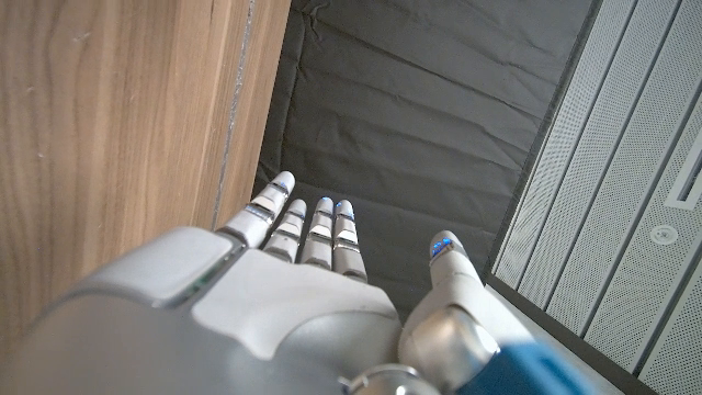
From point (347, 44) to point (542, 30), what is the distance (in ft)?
1.867

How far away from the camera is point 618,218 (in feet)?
3.682

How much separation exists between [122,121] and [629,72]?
6.379 feet

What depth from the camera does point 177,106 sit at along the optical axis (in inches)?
10.32

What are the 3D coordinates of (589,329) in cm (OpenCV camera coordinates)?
(107.4, 52.2, 112.4)

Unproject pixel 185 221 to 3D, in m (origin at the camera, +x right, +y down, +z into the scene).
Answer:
(-0.240, 0.020, 0.349)

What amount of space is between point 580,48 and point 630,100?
80.2 centimetres

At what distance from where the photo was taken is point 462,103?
0.722 meters

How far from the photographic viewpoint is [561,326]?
123.8 centimetres

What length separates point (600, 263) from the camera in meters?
1.147

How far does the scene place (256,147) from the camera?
620 mm

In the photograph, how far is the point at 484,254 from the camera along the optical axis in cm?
83.5

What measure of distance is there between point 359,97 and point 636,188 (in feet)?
4.300

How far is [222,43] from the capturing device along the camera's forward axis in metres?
0.323

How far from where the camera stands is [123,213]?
0.730ft

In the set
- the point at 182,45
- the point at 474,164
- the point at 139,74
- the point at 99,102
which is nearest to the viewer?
the point at 99,102

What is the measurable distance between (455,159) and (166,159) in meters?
0.713

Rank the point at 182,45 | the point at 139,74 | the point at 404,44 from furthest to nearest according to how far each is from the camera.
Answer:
the point at 404,44 → the point at 182,45 → the point at 139,74

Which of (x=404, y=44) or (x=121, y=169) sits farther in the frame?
(x=404, y=44)

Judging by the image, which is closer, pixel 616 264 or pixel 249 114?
pixel 249 114

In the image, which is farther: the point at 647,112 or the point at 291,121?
the point at 647,112

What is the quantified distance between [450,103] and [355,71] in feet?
0.941

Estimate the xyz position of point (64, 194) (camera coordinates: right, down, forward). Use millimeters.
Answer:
(-194, -7, 164)
